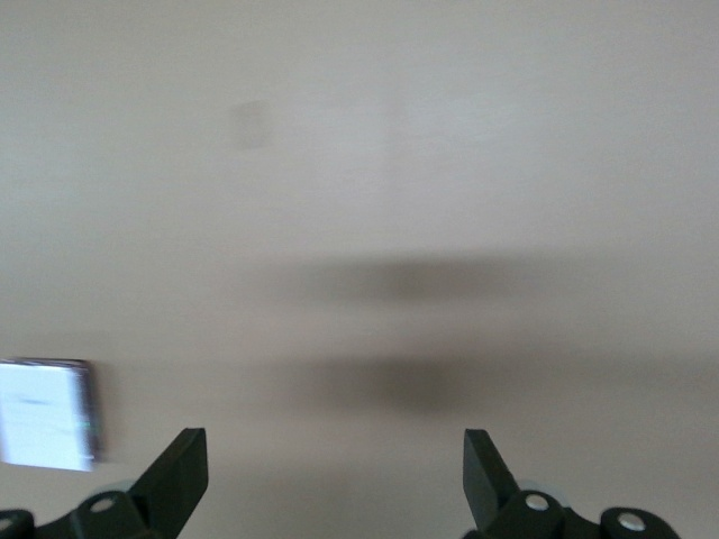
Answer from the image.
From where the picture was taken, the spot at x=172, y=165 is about 30.1 cm away.
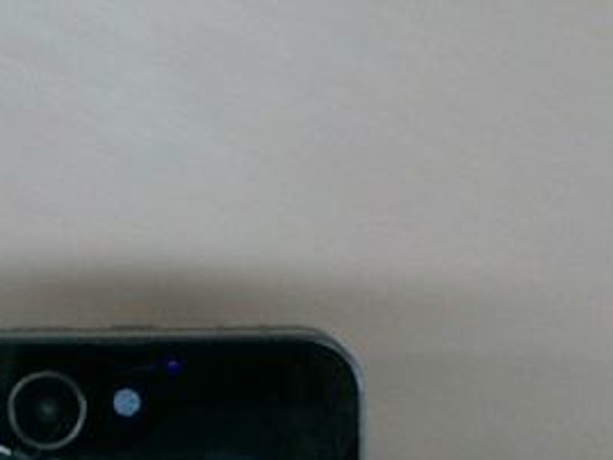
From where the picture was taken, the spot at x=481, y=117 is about 21.7 cm away.
